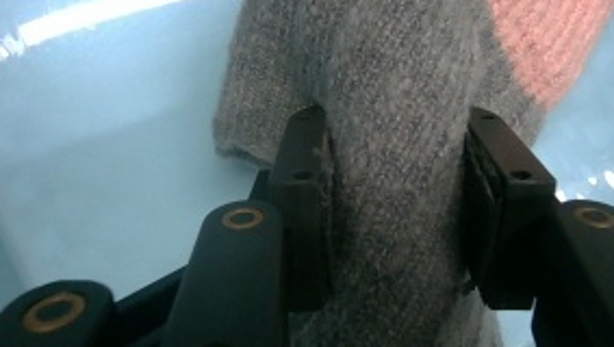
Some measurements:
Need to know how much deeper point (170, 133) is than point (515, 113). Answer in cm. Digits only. 3.9
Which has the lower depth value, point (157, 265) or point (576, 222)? point (576, 222)
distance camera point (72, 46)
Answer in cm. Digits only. 14.3
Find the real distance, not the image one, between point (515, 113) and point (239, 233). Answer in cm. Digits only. 7.3
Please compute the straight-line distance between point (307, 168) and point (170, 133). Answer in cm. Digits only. 7.7
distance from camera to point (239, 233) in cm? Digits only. 7.3
